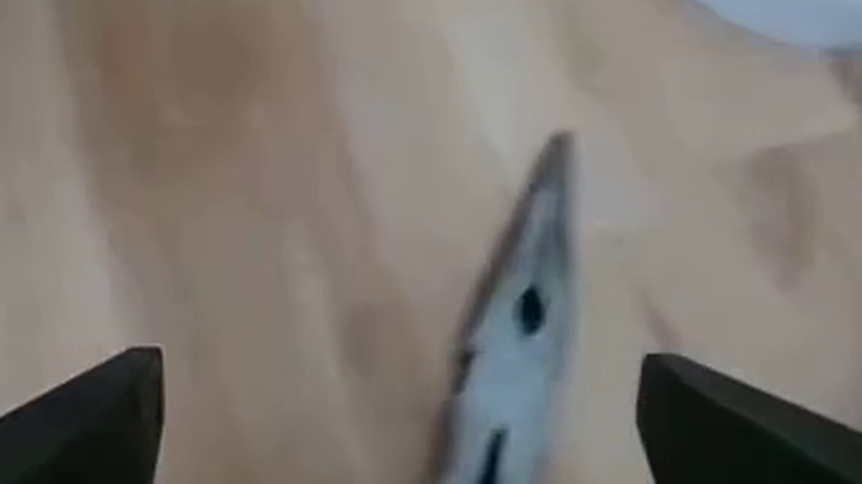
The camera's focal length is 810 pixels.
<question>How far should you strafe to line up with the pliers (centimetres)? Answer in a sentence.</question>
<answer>Laterally, the pliers lies away from the gripper tips by 2.5 centimetres to the right.</answer>
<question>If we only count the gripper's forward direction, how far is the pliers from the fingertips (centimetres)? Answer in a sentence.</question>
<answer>Moving straight along its axis, the tool tip reaches the level of the pliers after 4.2 centimetres.</answer>
